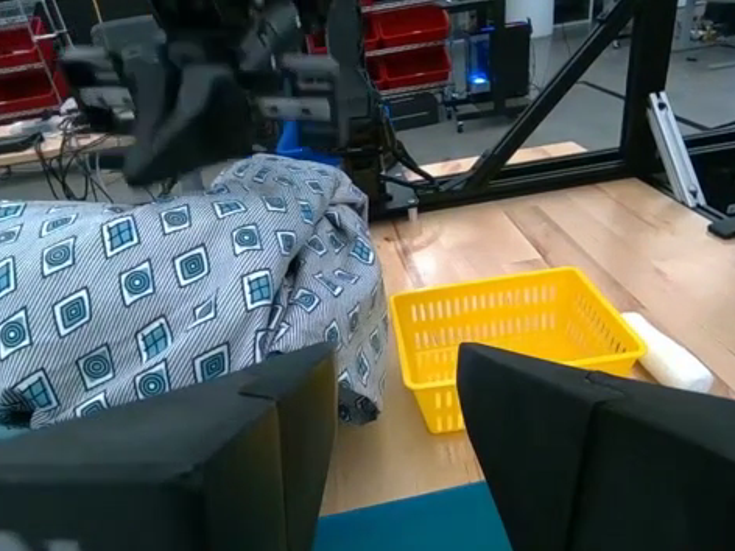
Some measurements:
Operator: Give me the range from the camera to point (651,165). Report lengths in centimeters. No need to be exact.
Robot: Approx. 67 centimeters
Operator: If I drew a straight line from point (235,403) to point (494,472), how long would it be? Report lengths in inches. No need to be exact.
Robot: Approx. 2 inches
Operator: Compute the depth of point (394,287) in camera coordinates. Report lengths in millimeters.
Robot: Approx. 528 millimeters
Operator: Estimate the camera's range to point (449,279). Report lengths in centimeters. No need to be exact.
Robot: Approx. 52 centimeters
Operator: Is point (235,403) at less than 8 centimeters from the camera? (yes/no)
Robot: Yes
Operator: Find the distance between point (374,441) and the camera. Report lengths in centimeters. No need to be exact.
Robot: Approx. 36 centimeters
